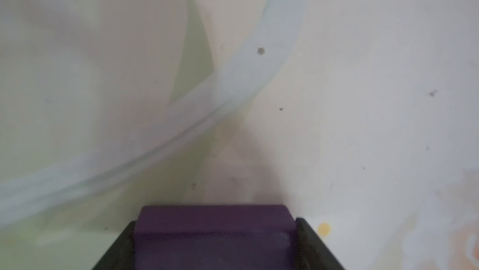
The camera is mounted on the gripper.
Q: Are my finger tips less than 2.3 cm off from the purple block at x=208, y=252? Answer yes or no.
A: Yes.
